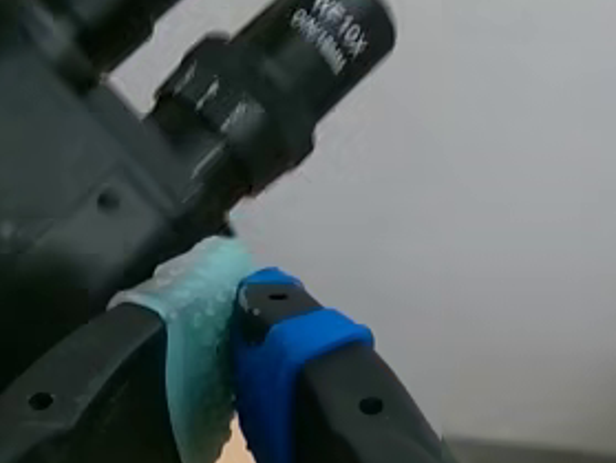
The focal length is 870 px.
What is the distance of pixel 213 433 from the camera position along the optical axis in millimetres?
119

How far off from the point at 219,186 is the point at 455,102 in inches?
41.45

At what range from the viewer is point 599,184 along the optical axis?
126.2 cm

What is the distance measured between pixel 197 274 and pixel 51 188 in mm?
56

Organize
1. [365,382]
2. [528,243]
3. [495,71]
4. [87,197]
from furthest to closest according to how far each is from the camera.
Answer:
[528,243]
[495,71]
[87,197]
[365,382]

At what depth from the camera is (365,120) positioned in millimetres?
1220

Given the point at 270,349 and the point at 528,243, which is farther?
the point at 528,243

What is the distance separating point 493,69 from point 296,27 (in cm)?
102.3

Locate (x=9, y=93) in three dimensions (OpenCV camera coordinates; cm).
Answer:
(-5.5, -2.5, 16.0)

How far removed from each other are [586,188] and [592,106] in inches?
5.24

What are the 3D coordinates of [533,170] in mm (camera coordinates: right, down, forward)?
(326, -87, 1256)

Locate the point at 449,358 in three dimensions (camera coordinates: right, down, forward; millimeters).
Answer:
(243, 219, 1477)

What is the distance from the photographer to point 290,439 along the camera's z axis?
10.1 cm

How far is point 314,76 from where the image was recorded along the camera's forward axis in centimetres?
19.2

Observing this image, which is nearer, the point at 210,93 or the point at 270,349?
the point at 270,349

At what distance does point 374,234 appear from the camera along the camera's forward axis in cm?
133.5

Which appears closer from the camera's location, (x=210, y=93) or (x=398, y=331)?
(x=210, y=93)

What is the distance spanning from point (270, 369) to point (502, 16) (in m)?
1.092

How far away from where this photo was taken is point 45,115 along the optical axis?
6.39 inches

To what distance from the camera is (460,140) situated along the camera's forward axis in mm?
1232

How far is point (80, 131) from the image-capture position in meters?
0.164

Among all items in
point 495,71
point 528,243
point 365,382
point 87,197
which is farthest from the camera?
point 528,243

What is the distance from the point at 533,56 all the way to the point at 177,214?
106.2 centimetres
